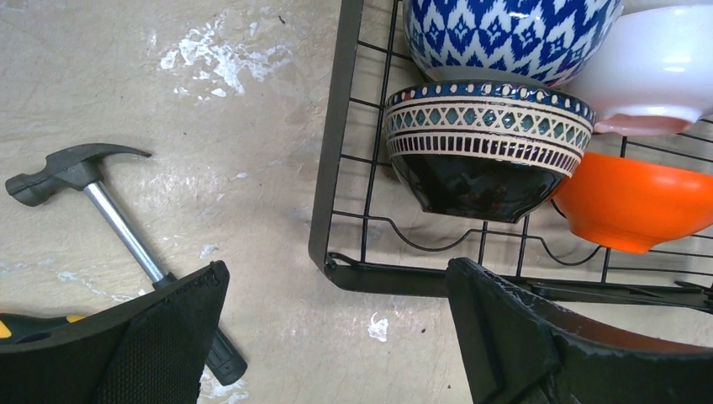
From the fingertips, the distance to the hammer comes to 6in.
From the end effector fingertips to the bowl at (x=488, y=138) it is 3in.
